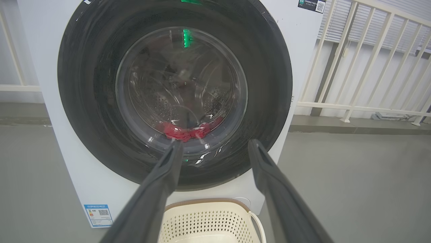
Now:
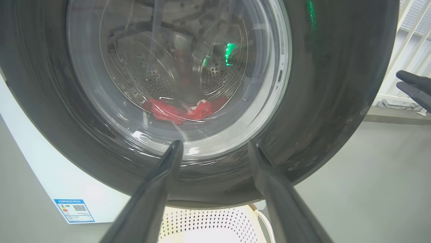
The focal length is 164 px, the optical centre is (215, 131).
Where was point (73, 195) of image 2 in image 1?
[100, 201]
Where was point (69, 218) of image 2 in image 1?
[93, 223]
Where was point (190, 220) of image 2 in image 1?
[194, 224]
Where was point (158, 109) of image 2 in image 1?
[168, 130]
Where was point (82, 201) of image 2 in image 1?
[106, 206]
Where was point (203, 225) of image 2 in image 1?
[206, 228]
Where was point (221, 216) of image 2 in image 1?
[221, 219]
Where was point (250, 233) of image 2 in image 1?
[245, 233]
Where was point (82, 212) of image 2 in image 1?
[105, 216]
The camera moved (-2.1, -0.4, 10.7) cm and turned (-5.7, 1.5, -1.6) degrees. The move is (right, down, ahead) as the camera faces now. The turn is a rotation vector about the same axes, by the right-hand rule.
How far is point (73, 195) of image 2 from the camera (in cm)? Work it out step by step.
In image 1: (100, 201)
Lens distortion: too large to triangulate
Depth by eye ≈ 38.7 cm
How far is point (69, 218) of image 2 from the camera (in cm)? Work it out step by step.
In image 1: (93, 223)
Lens distortion: too large to triangulate
Depth by eye ≈ 43.3 cm
